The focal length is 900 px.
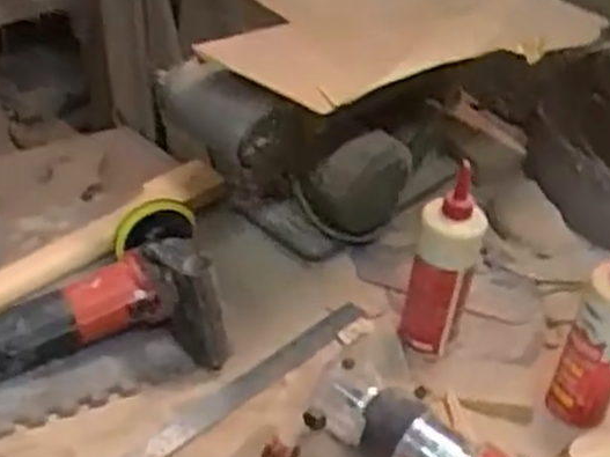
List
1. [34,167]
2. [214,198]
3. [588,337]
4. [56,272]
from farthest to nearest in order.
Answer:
[34,167] → [214,198] → [56,272] → [588,337]

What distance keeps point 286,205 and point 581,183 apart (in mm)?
406

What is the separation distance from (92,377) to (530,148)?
25.50 inches

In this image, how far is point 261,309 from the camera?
3.411 feet

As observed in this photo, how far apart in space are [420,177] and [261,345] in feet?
1.42

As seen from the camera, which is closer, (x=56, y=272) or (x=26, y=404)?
(x=26, y=404)

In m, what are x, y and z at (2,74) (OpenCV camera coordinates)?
(-0.714, -0.366, 2.203)

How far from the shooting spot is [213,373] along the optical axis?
0.95 metres

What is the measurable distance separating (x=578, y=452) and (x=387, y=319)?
0.28 metres

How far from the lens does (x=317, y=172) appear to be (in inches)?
42.93

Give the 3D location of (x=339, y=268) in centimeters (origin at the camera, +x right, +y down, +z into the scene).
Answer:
(4.2, 4.9, 108.1)

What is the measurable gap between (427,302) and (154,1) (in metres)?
1.18

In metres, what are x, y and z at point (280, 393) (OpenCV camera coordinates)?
(-0.025, 0.174, 0.952)

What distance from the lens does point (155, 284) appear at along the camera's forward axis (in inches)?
35.89

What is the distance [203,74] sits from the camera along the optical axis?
892 mm

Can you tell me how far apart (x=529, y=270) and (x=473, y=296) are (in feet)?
0.45

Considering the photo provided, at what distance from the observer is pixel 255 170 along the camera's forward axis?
112.3 centimetres

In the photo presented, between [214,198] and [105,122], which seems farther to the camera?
[105,122]

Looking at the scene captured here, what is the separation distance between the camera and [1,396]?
88.7 cm

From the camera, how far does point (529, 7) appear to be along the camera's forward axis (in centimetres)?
108.8

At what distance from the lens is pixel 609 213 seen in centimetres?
120.4

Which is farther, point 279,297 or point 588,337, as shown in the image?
point 279,297

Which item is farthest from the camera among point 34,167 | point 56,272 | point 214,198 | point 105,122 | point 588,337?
point 105,122
